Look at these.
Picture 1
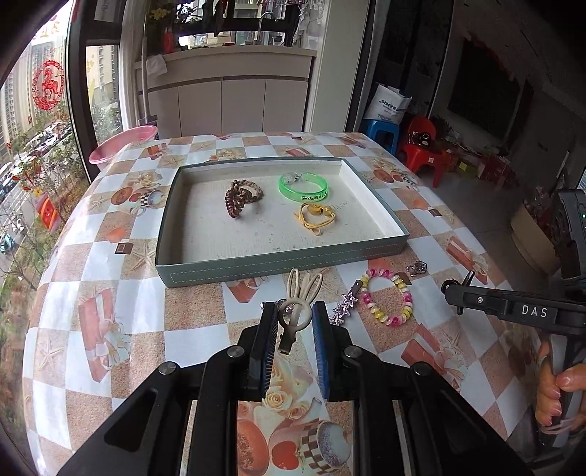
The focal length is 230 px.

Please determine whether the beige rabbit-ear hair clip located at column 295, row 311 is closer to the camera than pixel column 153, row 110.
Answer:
yes
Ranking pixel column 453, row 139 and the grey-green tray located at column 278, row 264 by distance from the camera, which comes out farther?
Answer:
pixel column 453, row 139
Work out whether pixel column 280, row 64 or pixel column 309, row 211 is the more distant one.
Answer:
pixel column 280, row 64
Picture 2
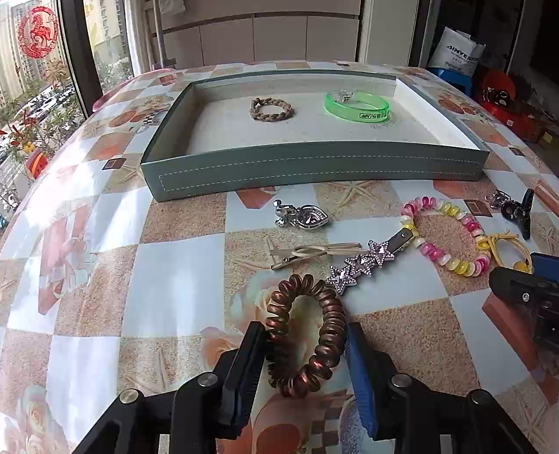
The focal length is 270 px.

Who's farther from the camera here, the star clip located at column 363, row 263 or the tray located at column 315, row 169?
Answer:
the tray
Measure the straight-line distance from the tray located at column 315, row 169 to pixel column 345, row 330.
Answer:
0.119m
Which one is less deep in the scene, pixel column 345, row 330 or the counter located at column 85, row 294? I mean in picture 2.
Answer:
pixel column 345, row 330
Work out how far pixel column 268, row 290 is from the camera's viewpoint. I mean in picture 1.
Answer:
0.224m
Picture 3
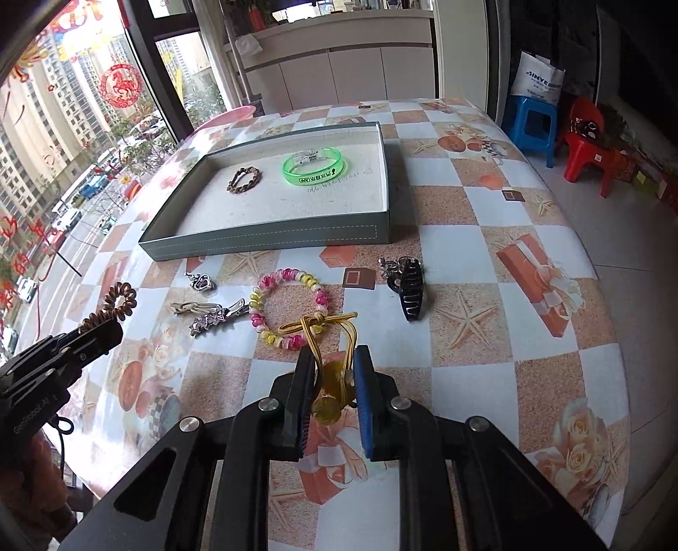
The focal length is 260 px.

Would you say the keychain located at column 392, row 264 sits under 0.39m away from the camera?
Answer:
yes
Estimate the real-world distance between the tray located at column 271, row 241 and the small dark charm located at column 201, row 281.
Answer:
0.081m
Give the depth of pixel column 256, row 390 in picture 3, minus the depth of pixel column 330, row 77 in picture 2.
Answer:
-0.153m
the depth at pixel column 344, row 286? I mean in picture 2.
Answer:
0.136m
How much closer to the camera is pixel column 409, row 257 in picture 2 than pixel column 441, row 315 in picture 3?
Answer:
0.026m
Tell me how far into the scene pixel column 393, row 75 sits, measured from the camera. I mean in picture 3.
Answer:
1.048m
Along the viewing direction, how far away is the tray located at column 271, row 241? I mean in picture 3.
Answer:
0.235m
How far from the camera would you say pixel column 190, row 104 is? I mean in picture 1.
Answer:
1.125m
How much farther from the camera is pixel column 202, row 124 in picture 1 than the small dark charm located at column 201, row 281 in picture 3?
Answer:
1.030m
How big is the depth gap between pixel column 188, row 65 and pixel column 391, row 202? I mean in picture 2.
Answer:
1.101m
